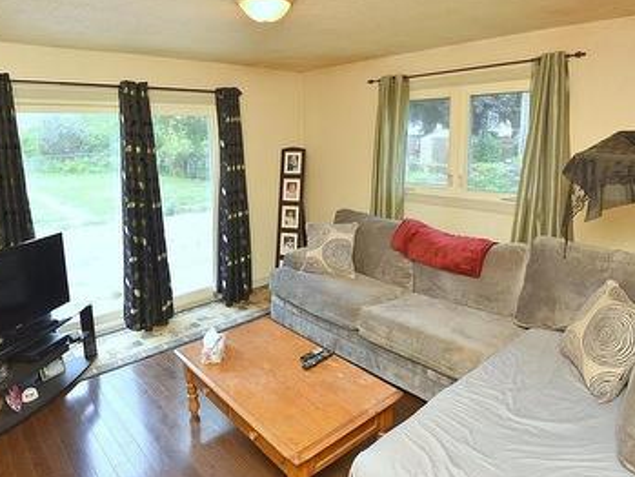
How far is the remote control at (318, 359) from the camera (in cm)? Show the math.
Edges: (301, 365), (331, 351)
Physical size parallel to the image plane ≈ 17.9 cm
Size in the image = √((331 − 301)² + (365 − 351)²) = 33 px
Focal length ≈ 440 px
Distance = focal length × physical size / size in the image = 440 × 17.9 / 33 = 238.7 cm
